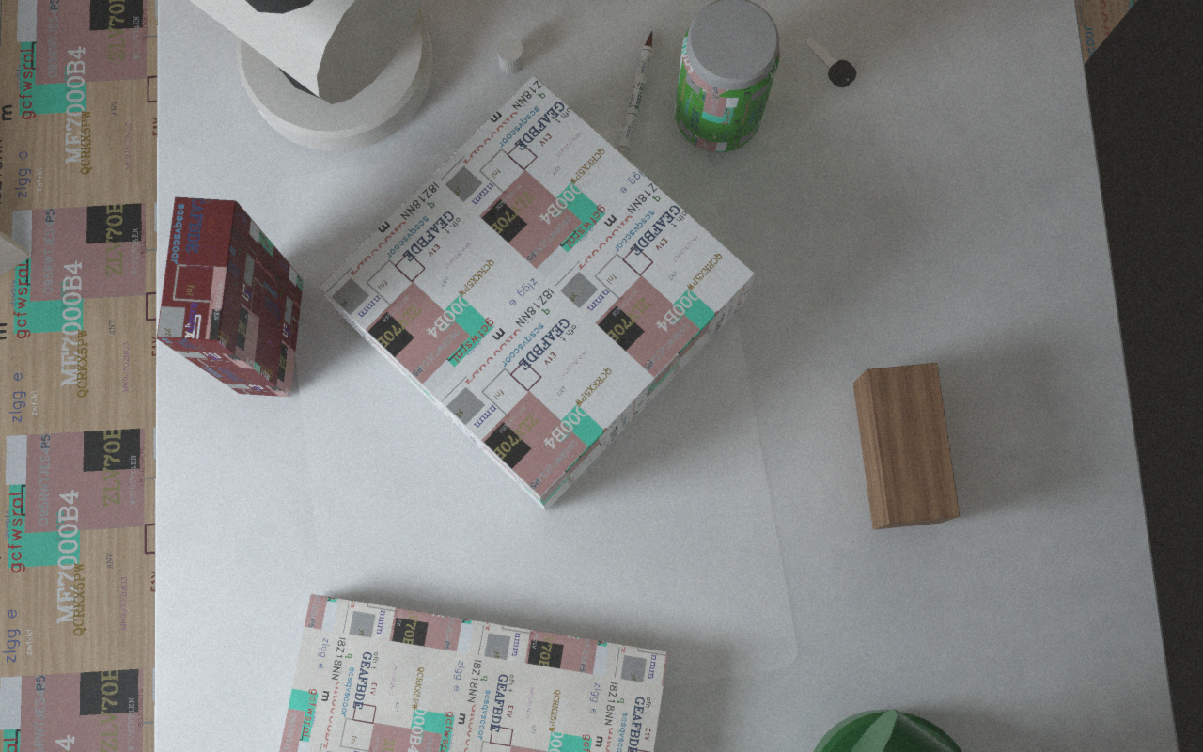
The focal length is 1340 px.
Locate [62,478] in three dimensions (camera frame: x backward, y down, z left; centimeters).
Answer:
(-169.7, 13.0, 68.3)

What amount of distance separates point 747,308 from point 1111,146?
1.772ft

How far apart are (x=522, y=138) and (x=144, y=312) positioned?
3.268ft

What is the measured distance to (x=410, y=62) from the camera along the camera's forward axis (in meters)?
0.969

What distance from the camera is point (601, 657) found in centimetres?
88.7

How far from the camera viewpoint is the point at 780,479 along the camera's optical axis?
945 millimetres

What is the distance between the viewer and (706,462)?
0.948m

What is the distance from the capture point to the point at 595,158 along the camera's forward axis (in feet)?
2.961

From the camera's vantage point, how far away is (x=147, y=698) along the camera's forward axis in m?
1.645

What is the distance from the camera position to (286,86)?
96.6 centimetres

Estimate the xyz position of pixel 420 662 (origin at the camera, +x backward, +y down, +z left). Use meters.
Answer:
(-0.887, 0.189, 0.120)

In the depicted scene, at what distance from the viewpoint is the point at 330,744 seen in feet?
2.877

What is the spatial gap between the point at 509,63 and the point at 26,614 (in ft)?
3.529

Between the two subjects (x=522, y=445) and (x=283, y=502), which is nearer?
(x=522, y=445)

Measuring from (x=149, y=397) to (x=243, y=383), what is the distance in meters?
0.870

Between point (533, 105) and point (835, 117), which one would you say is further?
point (835, 117)

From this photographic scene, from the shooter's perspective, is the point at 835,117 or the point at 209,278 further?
the point at 835,117

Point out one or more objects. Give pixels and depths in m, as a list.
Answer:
- block [905, 446]: 0.896 m
- box [229, 298]: 0.796 m
